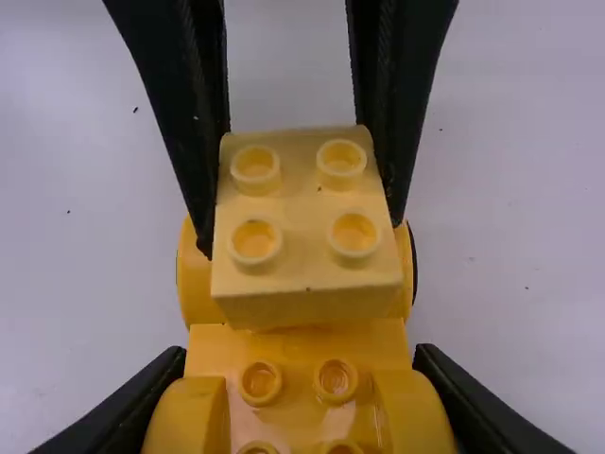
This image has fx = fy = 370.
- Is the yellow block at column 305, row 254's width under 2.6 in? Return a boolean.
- true
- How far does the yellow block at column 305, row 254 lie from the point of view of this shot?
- Somewhere near 64 mm.
